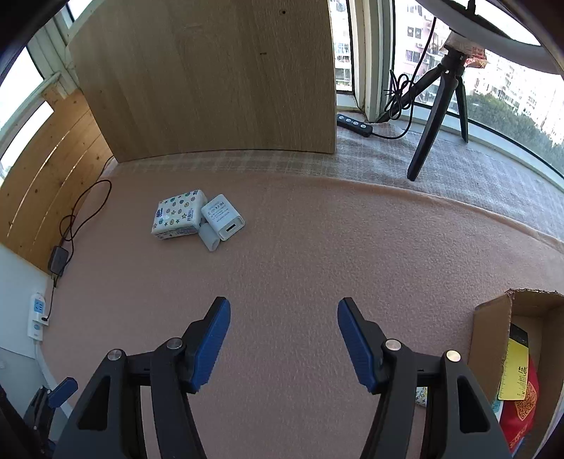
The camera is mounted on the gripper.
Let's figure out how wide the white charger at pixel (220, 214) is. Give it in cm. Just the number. 3.4
